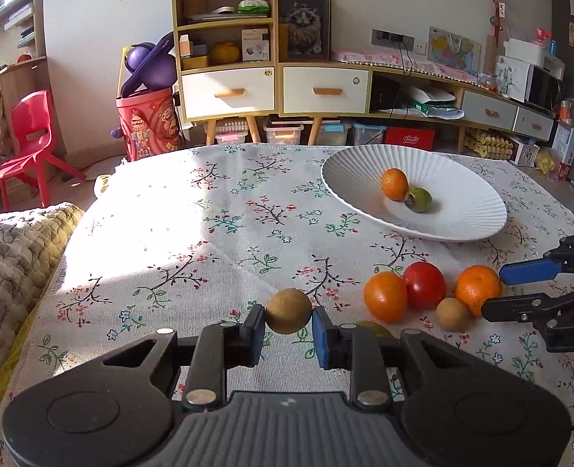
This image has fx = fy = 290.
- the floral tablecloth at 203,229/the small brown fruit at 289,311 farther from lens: The floral tablecloth
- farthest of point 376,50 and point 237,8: Point 376,50
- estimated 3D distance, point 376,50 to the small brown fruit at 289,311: 154.0 cm
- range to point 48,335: 16.2 cm
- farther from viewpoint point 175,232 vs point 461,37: Point 461,37
